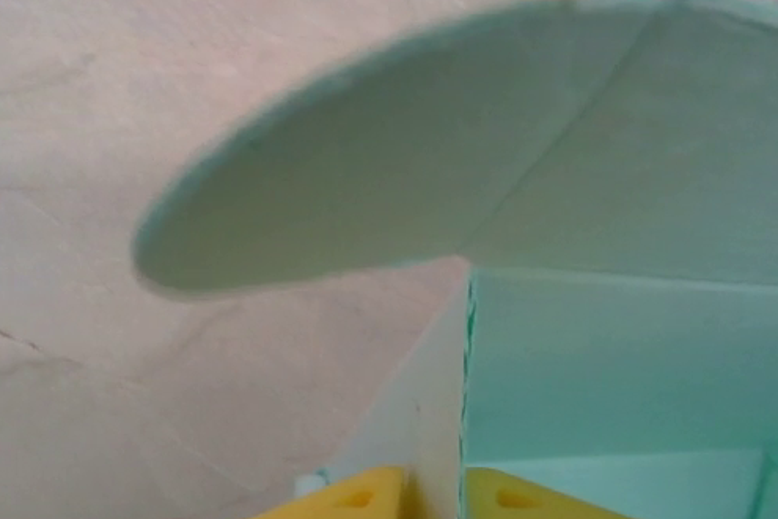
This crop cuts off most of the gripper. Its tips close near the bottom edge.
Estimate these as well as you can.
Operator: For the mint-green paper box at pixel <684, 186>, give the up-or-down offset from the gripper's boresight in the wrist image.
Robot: up by 4.8 cm
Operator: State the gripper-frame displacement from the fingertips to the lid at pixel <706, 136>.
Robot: right by 2.9 cm; up by 5.6 cm; back by 0.2 cm
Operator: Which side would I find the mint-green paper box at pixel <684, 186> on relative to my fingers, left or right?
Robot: right
